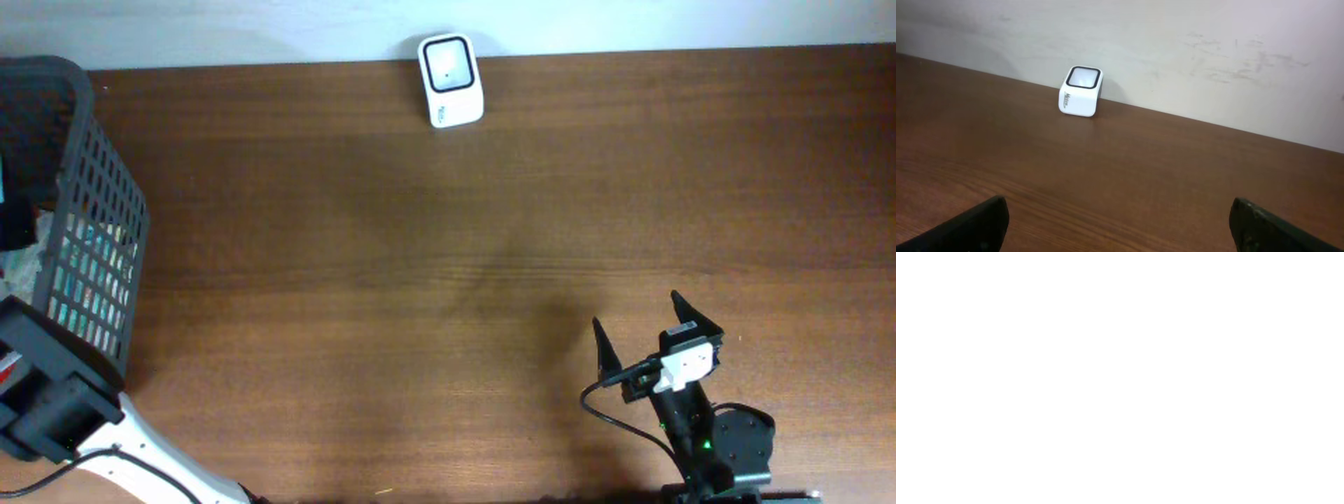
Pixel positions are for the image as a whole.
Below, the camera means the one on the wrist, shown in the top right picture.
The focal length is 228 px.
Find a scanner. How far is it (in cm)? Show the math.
Pixel: (1082, 91)
Edges: (1061, 87), (1099, 94)
Apparent size = √((1099 − 1061)² + (94 − 87)²) = 39 px
Real size ≈ 9.2 cm
Depth = focal length × real size ÷ apparent size = 228 × 9.2 ÷ 39 = 53.8 cm
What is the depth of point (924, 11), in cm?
71.3
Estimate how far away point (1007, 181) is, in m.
0.34
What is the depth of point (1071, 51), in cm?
63.5
